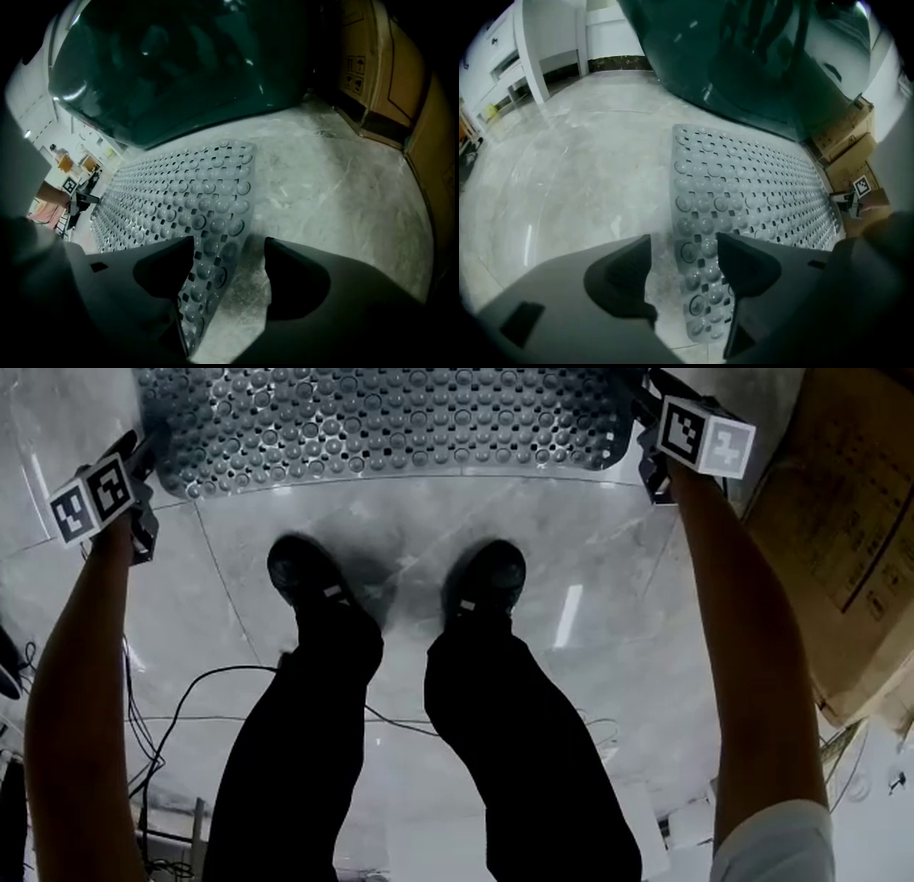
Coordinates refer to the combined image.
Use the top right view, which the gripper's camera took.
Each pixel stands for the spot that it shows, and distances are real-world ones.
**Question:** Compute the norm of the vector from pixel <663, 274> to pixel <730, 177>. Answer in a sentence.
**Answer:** It comes to 0.139 m.

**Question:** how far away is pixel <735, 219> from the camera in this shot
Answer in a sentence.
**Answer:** It's about 0.118 m away.

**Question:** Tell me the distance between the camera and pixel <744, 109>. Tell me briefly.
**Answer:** Estimated at 0.257 m.

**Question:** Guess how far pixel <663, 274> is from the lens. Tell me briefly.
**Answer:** 0.096 m.

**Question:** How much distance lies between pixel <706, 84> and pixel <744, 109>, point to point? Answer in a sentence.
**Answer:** My estimate is 0.122 m.

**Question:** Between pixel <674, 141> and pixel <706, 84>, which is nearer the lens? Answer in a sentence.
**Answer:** It looks like pixel <674, 141> is nearer.

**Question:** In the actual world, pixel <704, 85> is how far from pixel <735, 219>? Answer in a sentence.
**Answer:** They're about 0.309 m apart.

